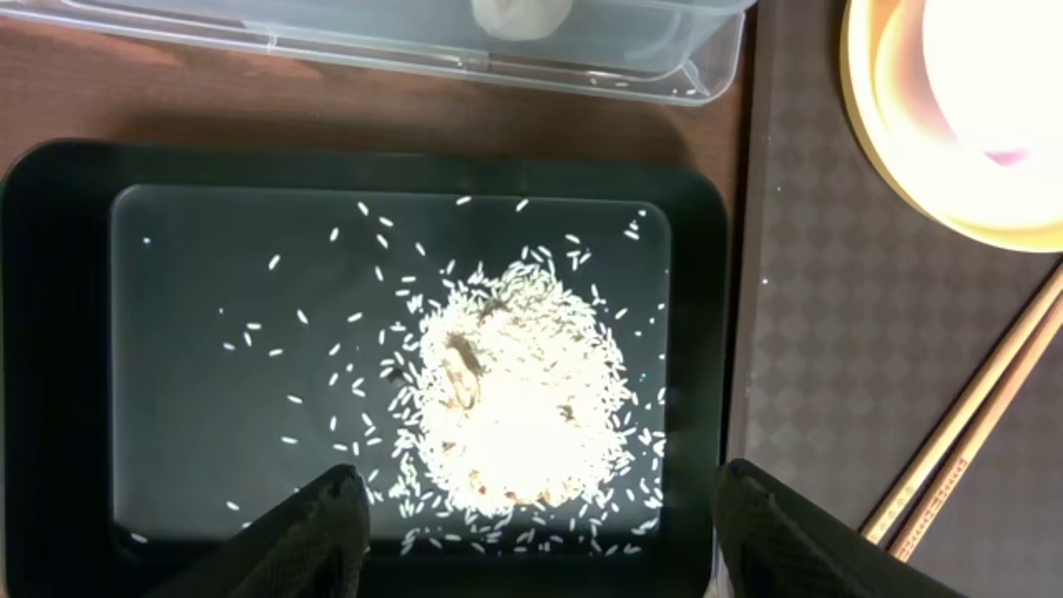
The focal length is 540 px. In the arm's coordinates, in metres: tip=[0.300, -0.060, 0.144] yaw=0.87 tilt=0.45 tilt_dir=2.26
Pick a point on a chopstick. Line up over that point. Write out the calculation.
Chopstick: pixel (932, 454)
Where the gripper would land: (503, 369)
Error right in the picture: about 0.207 m
Error up in the picture: about -0.041 m
Picture right, in the arm's axes = (cos(yaw), sin(yaw)) = (cos(0.87), sin(0.87)) = (0.645, 0.764)
Picture up, in the arm's axes = (-sin(yaw), cos(yaw)) = (-0.764, 0.645)
Move = error right * picture right + error up * picture up = 0.207 * (0.645, 0.764) + (-0.041) * (-0.764, 0.645) = (0.165, 0.132) m
Goal = tip + move = (0.300, -0.060) + (0.165, 0.132) = (0.465, 0.072) m
Distance to move = sqrt(0.165^2 + 0.132^2) = 0.211 m
Lined up already (within 0.02 m)? 0.211 >= 0.02, so no
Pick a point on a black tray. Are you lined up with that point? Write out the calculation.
Black tray: pixel (72, 553)
Where the gripper would land: (503, 369)
Error right in the picture: about -0.177 m
Error up in the picture: about -0.076 m
Picture right, in the arm's axes = (cos(yaw), sin(yaw)) = (cos(0.87), sin(0.87)) = (0.645, 0.764)
Picture up, in the arm's axes = (-sin(yaw), cos(yaw)) = (-0.764, 0.645)
Move = error right * picture right + error up * picture up = -0.177 * (0.645, 0.764) + (-0.076) * (-0.764, 0.645) = (-0.056, -0.184) m
Goal = tip + move = (0.300, -0.060) + (-0.056, -0.184) = (0.244, -0.244) m
Distance to move = sqrt((-0.056)^2 + (-0.184)^2) = 0.192 m
Lined up (within 0.02 m)? 0.192 >= 0.02, so no
